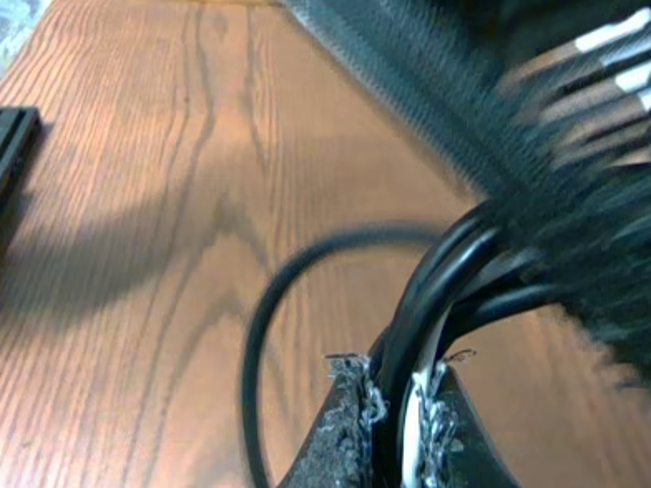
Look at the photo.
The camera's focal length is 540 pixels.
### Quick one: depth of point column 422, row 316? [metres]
0.091 metres

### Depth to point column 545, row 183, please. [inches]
2.3 inches

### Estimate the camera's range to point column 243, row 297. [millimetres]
402 millimetres

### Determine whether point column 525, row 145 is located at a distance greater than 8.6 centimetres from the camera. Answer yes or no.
no

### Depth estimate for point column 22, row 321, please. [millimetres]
376 millimetres

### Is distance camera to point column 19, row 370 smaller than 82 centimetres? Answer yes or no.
yes

